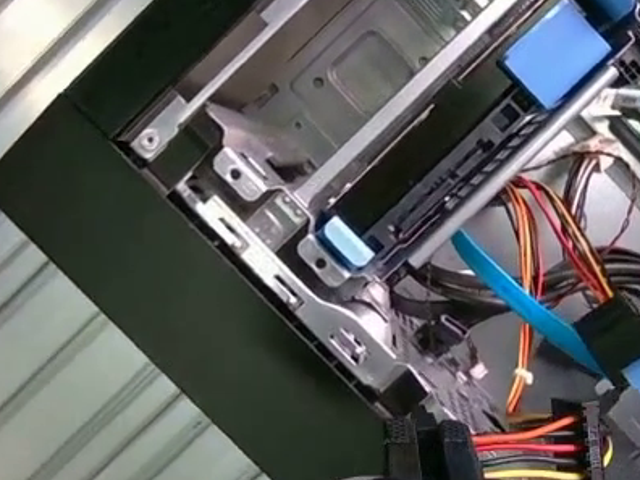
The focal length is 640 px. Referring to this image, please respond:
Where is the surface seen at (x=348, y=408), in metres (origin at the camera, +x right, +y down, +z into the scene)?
(0.008, 0.046, 0.180)

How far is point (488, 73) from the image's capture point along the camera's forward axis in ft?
0.597

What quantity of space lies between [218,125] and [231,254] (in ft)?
0.123

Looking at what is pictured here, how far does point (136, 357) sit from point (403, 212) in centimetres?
22.9

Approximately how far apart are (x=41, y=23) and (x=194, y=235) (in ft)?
0.779

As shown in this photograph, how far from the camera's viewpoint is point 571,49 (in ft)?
0.574

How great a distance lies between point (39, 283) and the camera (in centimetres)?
36.9

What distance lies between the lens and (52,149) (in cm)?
17.8

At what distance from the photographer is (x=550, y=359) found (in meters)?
0.340

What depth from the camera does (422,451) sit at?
0.142 meters

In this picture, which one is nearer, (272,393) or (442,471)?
(442,471)

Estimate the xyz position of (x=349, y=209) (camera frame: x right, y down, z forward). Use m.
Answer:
(0.009, -0.009, 0.192)

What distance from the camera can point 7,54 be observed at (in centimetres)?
35.5

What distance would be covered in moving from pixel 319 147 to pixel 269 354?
0.579 feet

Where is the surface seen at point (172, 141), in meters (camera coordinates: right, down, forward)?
(-0.040, -0.027, 0.179)

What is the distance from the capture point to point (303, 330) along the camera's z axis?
0.605 ft

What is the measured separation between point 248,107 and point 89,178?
0.166 metres

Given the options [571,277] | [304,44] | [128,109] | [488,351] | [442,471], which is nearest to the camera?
[442,471]

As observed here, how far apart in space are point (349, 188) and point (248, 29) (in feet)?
0.175

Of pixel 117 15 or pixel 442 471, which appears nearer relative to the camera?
pixel 442 471

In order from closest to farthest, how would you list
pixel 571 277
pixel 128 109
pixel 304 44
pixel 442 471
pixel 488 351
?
pixel 442 471 < pixel 128 109 < pixel 571 277 < pixel 304 44 < pixel 488 351

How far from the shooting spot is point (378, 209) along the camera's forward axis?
19.1 centimetres

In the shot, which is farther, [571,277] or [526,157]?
[571,277]
